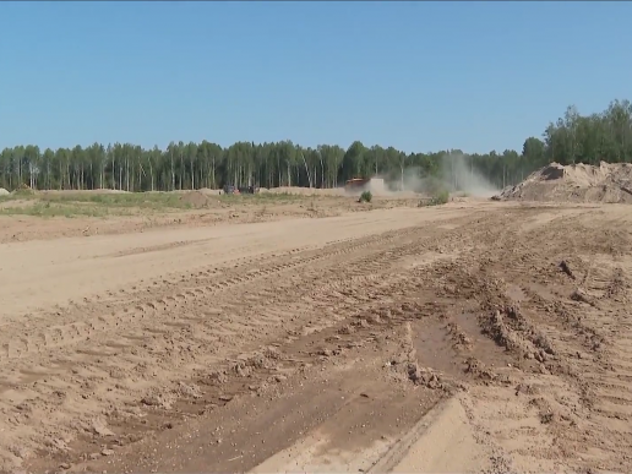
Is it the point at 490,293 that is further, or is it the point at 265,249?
the point at 265,249

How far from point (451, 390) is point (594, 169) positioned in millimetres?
51410

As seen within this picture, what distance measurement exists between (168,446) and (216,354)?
218 centimetres

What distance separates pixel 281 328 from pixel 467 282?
4786mm

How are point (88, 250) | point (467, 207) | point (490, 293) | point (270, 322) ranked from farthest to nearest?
point (467, 207) → point (88, 250) → point (490, 293) → point (270, 322)

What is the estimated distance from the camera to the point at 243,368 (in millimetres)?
6198

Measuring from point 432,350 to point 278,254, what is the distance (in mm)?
7490

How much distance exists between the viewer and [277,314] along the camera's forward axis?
8471mm

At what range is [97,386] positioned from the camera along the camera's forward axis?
5.59 metres

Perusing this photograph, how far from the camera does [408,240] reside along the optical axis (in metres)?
17.7

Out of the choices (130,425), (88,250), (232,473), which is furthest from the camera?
(88,250)

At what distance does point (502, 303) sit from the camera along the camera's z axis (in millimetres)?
9528

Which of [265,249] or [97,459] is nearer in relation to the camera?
[97,459]

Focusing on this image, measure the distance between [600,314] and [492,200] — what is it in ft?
134

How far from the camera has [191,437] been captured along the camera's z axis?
15.2ft

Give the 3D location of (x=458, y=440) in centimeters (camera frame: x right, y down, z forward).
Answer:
(106, 151, 465)

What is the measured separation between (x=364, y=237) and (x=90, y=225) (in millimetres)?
8753

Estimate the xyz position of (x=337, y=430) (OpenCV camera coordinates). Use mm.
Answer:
(163, 1476, 4773)

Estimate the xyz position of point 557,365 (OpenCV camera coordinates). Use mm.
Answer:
(2534, 1348, 6549)

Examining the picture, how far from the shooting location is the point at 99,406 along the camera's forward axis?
5210 mm

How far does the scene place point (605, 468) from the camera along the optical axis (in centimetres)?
435

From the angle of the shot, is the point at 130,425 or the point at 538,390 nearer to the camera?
the point at 130,425

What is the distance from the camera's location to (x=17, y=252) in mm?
12672
